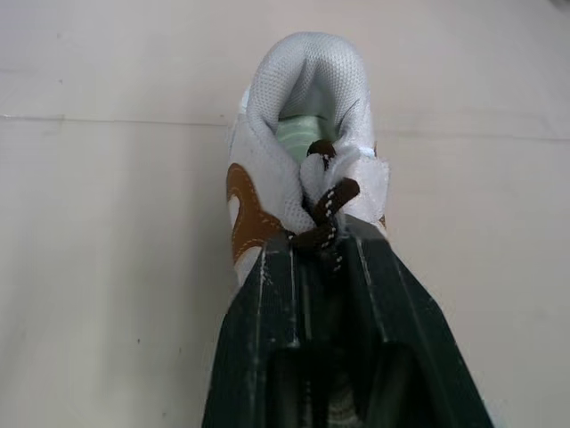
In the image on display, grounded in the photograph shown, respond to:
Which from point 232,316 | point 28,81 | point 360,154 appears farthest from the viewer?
point 28,81

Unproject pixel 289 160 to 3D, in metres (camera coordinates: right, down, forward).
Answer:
(0.001, -0.014, 0.095)

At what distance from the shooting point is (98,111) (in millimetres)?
170

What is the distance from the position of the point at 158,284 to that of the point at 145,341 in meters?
0.020

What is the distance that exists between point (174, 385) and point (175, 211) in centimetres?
6.7

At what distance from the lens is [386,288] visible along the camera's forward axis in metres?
0.064

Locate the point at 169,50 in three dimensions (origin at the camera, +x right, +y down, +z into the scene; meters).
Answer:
(-0.067, -0.093, 0.198)

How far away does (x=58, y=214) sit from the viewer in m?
0.140

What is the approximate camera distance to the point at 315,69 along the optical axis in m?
0.117

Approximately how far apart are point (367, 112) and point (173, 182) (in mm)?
89

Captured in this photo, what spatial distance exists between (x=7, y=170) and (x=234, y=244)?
0.115 metres

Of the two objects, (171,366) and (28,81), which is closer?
(171,366)

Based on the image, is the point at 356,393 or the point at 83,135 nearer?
the point at 356,393

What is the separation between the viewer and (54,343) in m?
0.116

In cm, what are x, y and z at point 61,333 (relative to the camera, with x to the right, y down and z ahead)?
(-7.7, 4.1, 11.7)

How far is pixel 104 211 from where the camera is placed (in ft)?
0.468

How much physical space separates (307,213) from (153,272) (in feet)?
0.252

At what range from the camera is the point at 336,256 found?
7.4cm

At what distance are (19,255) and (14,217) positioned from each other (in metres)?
0.018

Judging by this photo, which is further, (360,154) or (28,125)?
(28,125)

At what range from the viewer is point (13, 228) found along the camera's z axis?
5.28 inches

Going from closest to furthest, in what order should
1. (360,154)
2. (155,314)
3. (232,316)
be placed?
(232,316), (360,154), (155,314)

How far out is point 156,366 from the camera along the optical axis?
116 millimetres
